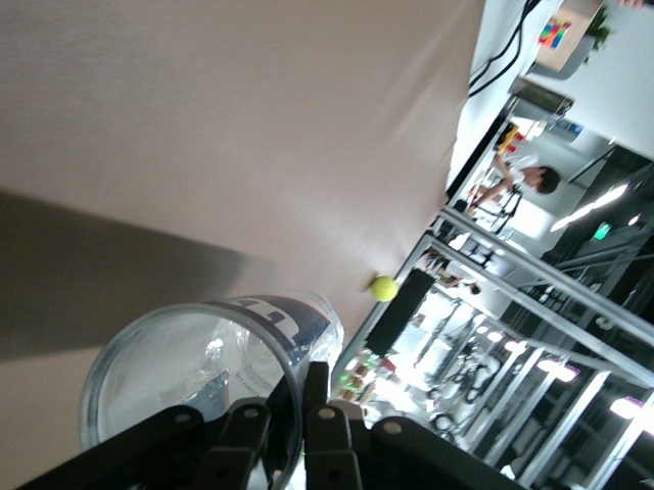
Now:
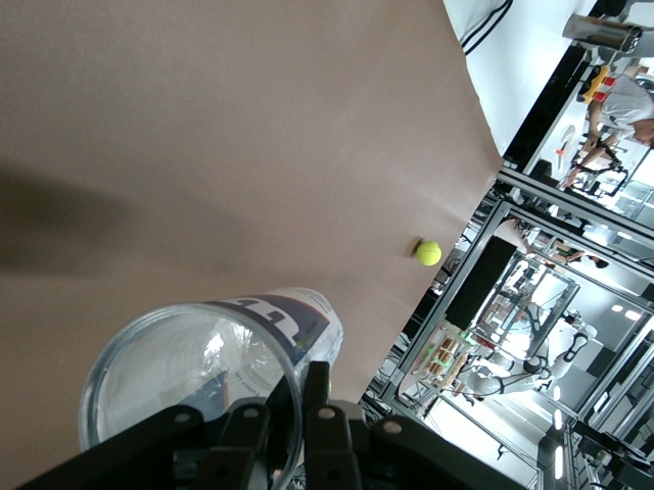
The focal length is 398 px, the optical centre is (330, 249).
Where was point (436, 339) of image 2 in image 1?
[351, 366]
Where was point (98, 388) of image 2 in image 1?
moved
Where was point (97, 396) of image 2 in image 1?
moved
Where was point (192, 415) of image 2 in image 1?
on the gripper
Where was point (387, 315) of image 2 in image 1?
hidden
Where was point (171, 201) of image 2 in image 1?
[215, 247]
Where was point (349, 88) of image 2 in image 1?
[398, 118]
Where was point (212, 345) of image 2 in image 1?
moved
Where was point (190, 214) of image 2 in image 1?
[227, 263]
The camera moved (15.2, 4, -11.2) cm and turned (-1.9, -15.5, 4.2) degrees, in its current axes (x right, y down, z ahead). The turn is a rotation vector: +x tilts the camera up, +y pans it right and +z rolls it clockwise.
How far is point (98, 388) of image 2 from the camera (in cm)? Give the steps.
Match in image 1: it moved, so can't triangulate
Depth ≈ 15.0 cm
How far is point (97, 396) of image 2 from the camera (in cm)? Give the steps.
Match in image 1: it moved, so can't triangulate
Depth ≈ 14.9 cm
